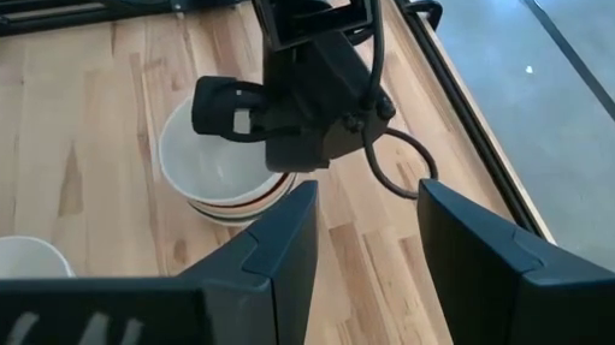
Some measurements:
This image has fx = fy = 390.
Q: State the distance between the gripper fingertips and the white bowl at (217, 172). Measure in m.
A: 0.419 m, roughly.
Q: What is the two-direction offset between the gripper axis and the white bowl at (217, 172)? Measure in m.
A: Move 0.162 m to the left and 0.170 m down.
